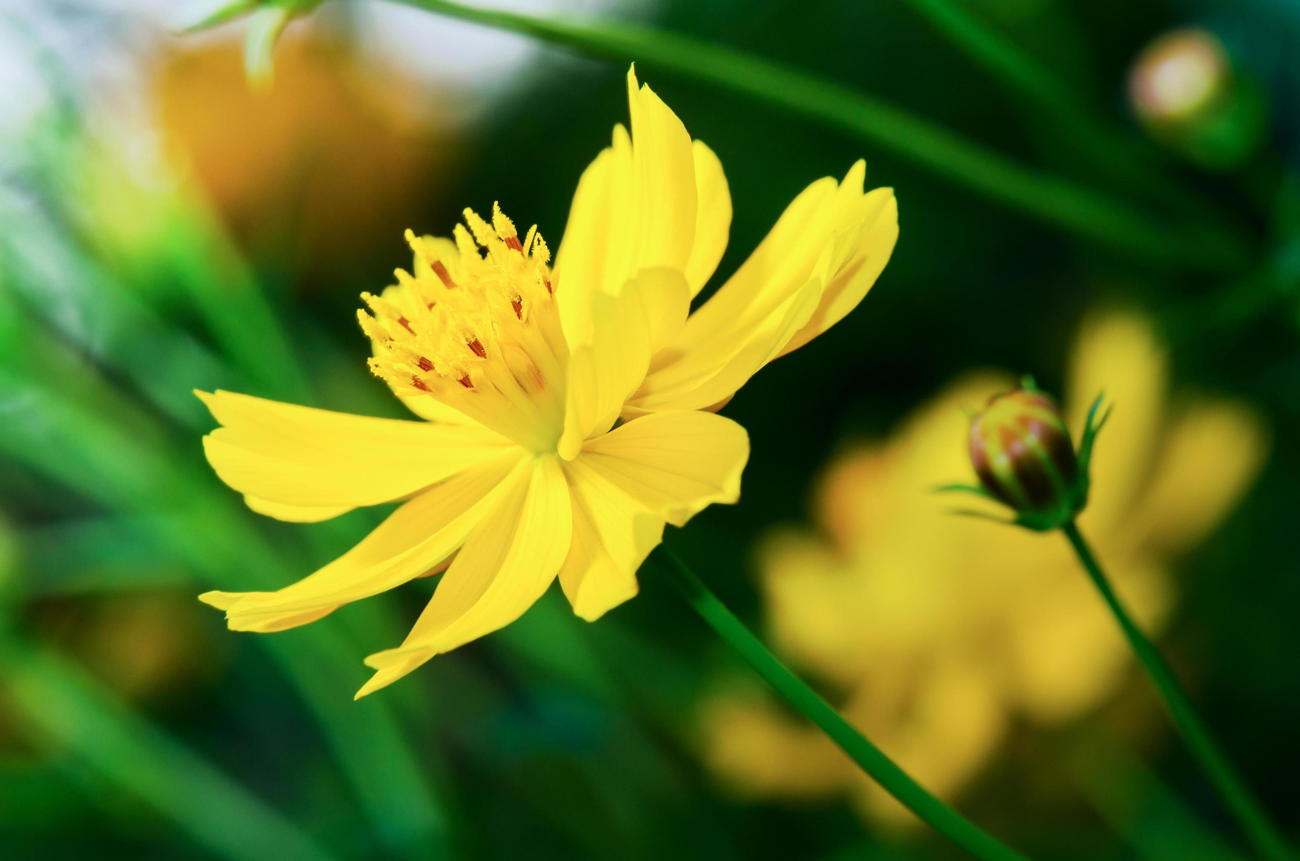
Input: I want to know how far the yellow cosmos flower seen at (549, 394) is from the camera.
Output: Approx. 0.106 meters
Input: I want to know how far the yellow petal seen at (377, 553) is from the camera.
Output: Approx. 0.103 meters
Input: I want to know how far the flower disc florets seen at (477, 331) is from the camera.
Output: Approx. 0.106 meters
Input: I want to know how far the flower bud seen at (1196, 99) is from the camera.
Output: Approx. 0.140 meters
